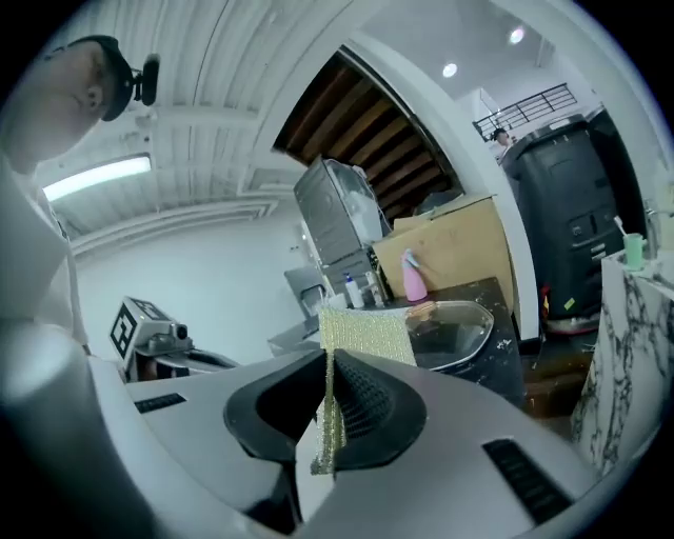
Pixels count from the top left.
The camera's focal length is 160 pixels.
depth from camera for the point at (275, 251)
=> Somewhere near 107.2in.
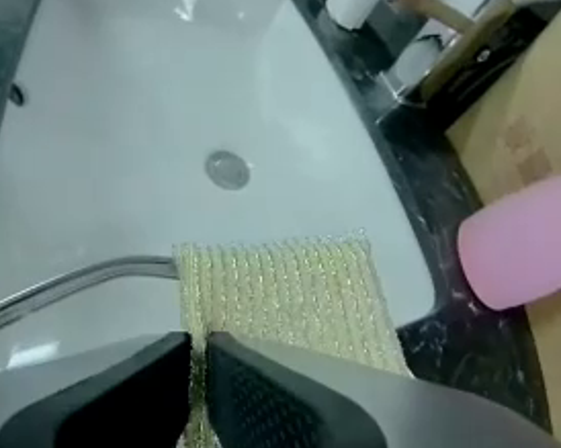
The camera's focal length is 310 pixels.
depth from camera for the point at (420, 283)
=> Somewhere near 9.4in.
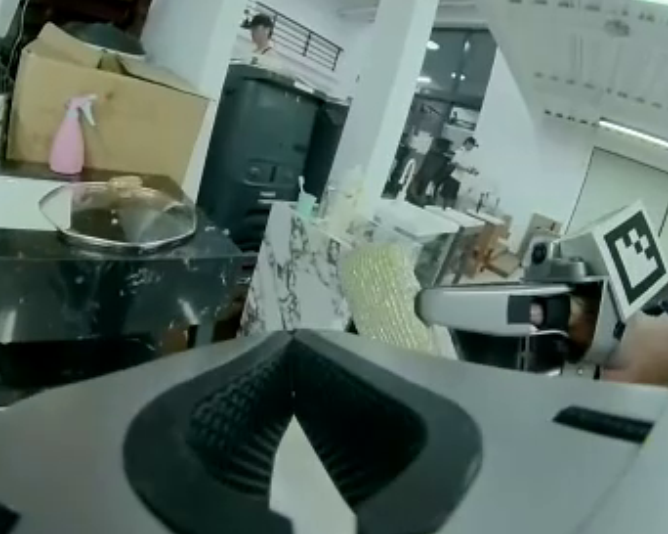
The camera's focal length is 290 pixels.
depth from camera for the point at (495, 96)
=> Somewhere near 194.6in.
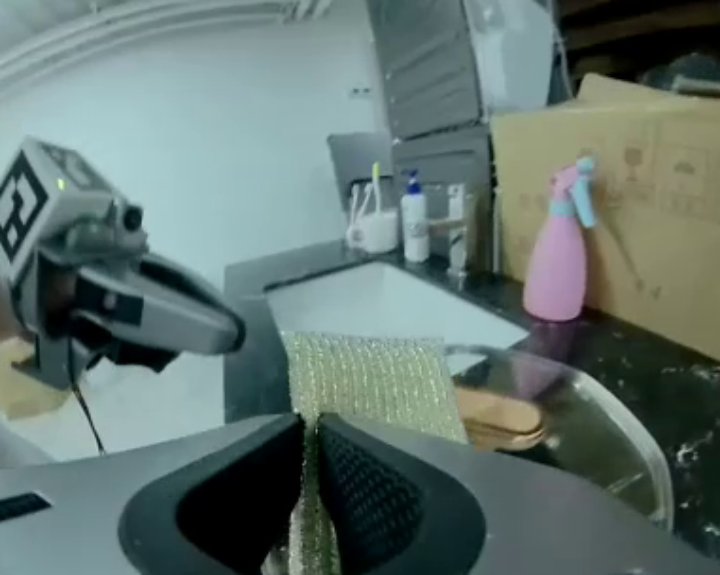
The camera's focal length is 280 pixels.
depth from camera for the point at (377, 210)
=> Somewhere near 31.3in.
